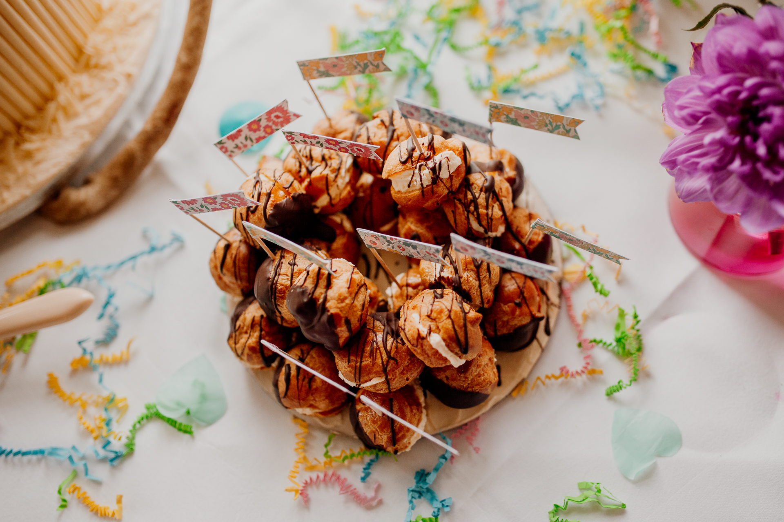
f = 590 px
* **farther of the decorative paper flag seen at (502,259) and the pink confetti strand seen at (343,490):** pink confetti strand
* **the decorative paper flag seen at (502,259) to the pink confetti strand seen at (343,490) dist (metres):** 0.194
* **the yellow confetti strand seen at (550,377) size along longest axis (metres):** 0.062
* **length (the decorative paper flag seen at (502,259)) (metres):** 0.057
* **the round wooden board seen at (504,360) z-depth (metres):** 0.394
